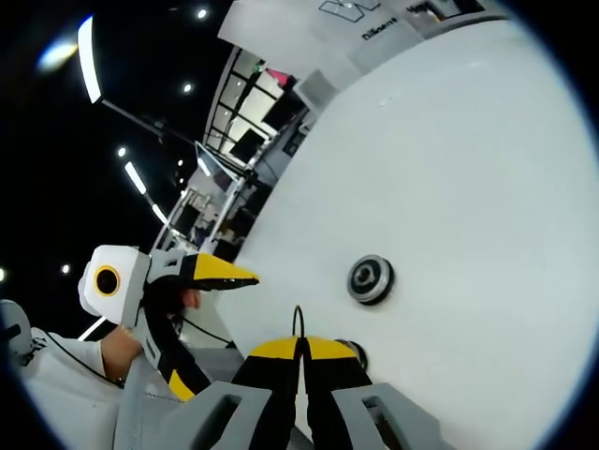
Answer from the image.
point (423, 385)/point (442, 203) closer to camera: point (423, 385)
point (428, 129) camera distance (cm): 20.0
point (333, 350) camera range (cm): 8.1
farthest of point (274, 217) and point (314, 222): point (274, 217)
point (460, 288) depth estimate (cm): 10.2
point (428, 129) / point (333, 350) distance (cm): 28.4
